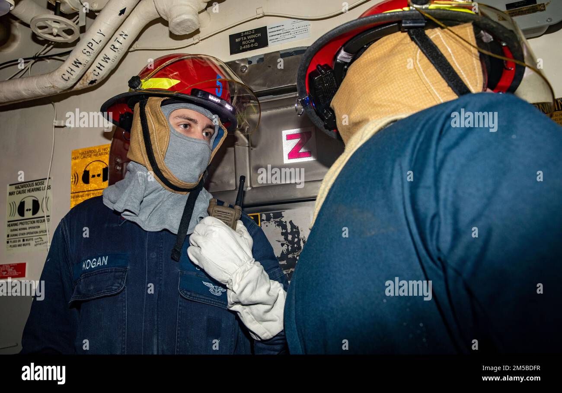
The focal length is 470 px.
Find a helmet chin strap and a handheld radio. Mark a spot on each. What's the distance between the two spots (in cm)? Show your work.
Helmet chin strap: at (171, 186), depth ≈ 101.0 cm
Handheld radio: at (226, 209), depth ≈ 98.9 cm
Difference in the image plane ≈ 13.0 cm
Depth difference = 101.0 − 98.9 = 2.1 cm
Straight-line distance = √(difference in the image plane² + depth difference²) = √(13.0² + 2.1²) = 13.2 cm
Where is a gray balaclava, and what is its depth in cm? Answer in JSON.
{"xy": [152, 193], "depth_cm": 100.6}
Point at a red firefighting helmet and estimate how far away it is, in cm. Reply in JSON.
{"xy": [191, 89], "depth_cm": 102.9}
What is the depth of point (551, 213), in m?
0.44
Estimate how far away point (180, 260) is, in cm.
95.7
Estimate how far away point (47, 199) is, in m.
1.42
